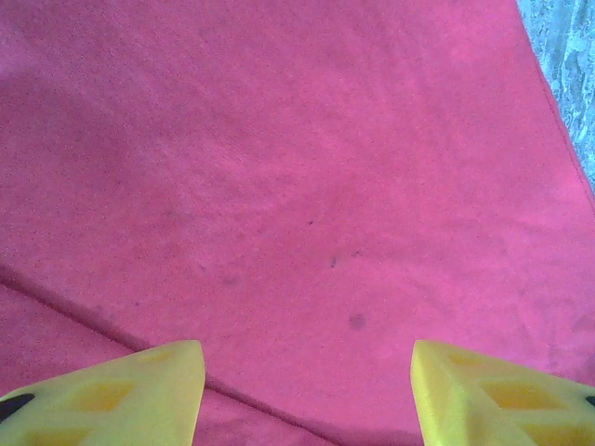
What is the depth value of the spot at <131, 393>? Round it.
7 cm
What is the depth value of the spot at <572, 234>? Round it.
26 cm
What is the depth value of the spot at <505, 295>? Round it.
25 cm
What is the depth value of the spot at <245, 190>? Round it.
15 cm
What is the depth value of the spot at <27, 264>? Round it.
12 cm
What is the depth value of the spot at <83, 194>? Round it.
12 cm
